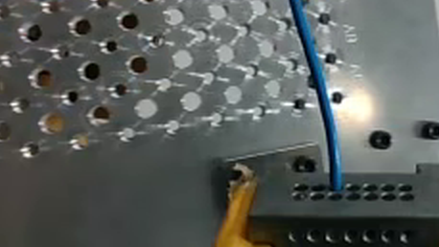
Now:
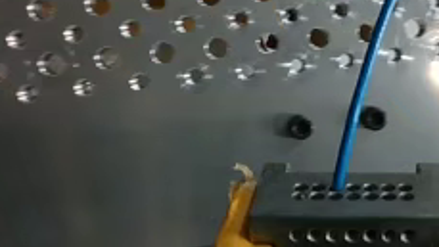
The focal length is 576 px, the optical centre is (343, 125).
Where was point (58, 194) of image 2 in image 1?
out of view
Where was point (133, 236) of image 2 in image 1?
out of view
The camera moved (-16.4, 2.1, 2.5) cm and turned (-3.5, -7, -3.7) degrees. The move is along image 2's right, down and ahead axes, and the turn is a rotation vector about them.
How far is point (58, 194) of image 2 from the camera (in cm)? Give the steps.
Match in image 1: out of view, so can't triangulate
Depth: about 22.0 cm
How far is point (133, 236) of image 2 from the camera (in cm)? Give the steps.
Match in image 1: out of view, so can't triangulate
Depth: about 22.6 cm
